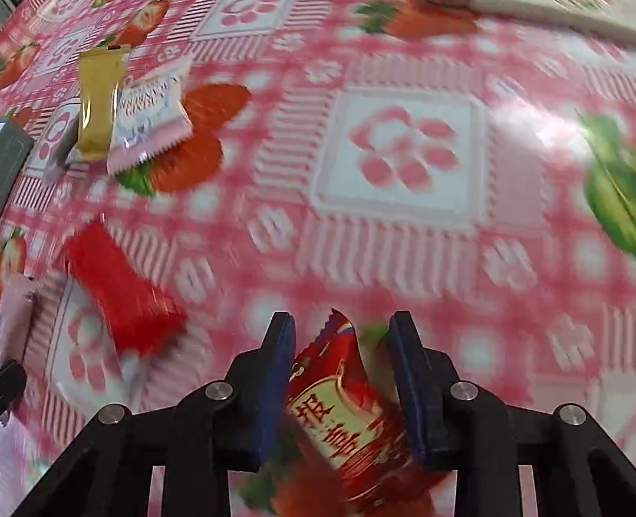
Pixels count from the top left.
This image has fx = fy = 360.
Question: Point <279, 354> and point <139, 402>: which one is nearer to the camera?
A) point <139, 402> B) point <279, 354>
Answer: B

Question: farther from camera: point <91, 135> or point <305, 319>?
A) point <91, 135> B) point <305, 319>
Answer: A

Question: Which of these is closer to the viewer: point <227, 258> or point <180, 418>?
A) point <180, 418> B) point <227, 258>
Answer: A

